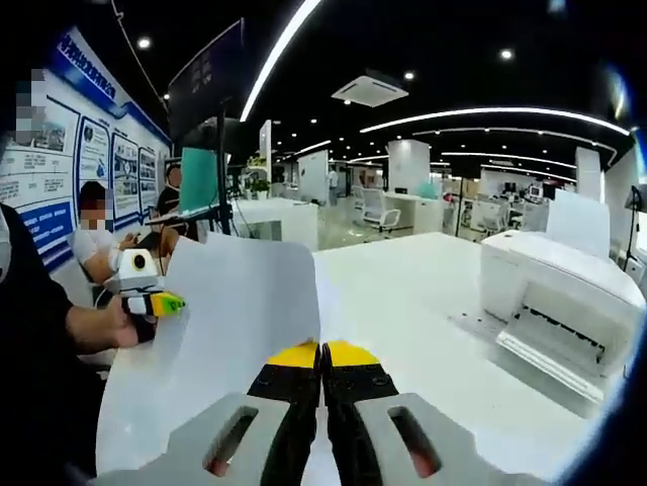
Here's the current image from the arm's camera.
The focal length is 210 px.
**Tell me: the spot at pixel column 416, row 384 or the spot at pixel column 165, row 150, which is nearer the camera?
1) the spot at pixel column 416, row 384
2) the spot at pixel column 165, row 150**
1

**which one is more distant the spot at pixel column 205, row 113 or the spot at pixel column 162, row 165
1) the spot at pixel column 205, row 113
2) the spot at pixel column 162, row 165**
2

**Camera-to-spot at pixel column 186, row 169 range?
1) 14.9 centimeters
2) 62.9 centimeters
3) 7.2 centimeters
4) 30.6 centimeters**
2

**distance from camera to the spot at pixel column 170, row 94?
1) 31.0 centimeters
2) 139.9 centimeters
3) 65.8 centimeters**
3

